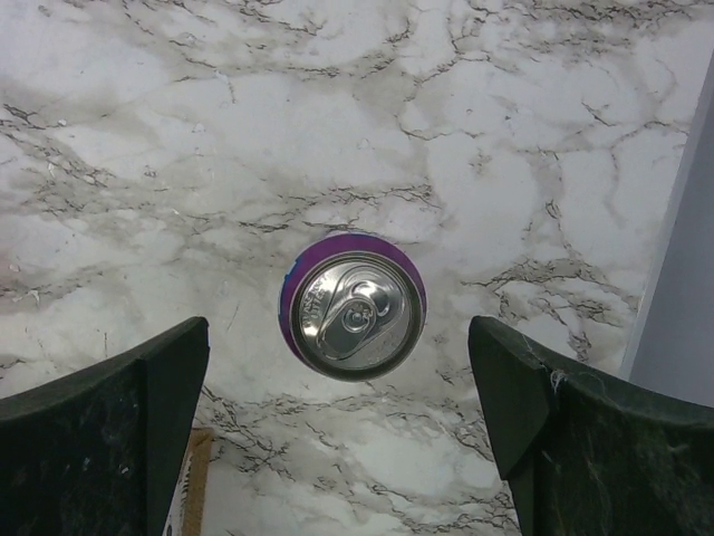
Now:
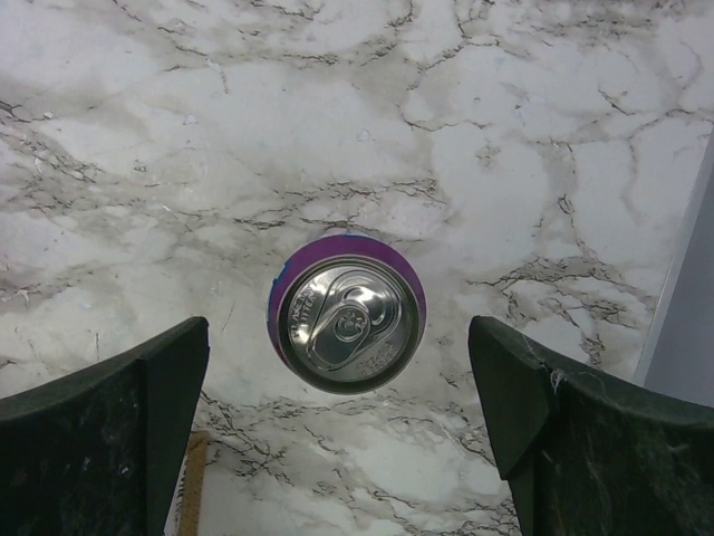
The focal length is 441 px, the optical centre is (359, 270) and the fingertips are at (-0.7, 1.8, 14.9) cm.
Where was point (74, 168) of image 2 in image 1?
[86, 172]
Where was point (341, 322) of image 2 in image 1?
[349, 314]
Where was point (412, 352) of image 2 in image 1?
[413, 345]
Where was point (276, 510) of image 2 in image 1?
[277, 505]
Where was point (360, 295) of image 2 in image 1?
[367, 289]
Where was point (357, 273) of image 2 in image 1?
[364, 268]
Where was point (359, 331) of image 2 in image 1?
[366, 322]
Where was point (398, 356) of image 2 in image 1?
[401, 347]
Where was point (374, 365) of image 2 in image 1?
[379, 355]
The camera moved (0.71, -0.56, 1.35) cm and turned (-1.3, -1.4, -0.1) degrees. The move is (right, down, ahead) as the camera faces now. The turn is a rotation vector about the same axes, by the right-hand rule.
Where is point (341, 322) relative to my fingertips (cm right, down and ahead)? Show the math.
Same point in image 1: (349, 314)
Lens distortion: small
Without the rotation = (349, 314) rotated by (1.3, 1.4, 0.1) degrees = (360, 304)
Disparity in x = 360 - 341 = 19 px
Pixels from centre = 360 - 359 = 1 px
Depth = (focal length · move right - pixels from centre · move ahead) / disparity = (441 · 0.71 - 1 · 1.35) / 19 = (313.11 - 1.35) / 19 = 311.76 / 19 = 16.4 cm
Right of the camera = (x - centre x) · depth / focal length = (341 - 359) · 16.4 / 441 = -0.7 cm
Down from the camera = (y - centre y) · depth / focal length = (322 - 270) · 16.4 / 441 = 1.9 cm
From the fingertips = (right, down, depth) - fingertips = (-0.7, 1.9, 16.4) - (-0.7, 1.8, 14.9) = (0.0, 0.1, 1.5) cm
Would closing now pinch that exact spot? maybe
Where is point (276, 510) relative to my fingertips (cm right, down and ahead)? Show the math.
Same point in image 1: (277, 505)
Lens distortion: small
Without the rotation = (277, 505) rotated by (1.3, 1.4, 0.1) degrees = (289, 491)
Disparity in y = 491 - 510 = -19 px
Pixels from centre = 491 - 270 = 221 px
Depth = (focal length · move down - pixels from centre · move ahead) / disparity = (441 · (-0.56) - 221 · 1.35) / (-19) = (-246.96 - 298.35) / (-19) = -545.31 / (-19) = 28.7 cm
Right of the camera ≈ -5.5 cm
Down from the camera ≈ 15.8 cm
From the fingertips = (right, down, depth) - fingertips = (-5.5, 15.8, 28.7) - (-0.7, 1.8, 14.9) = (-4.8, 14.0, 13.8) cm
Would closing now pinch that exact spot? no
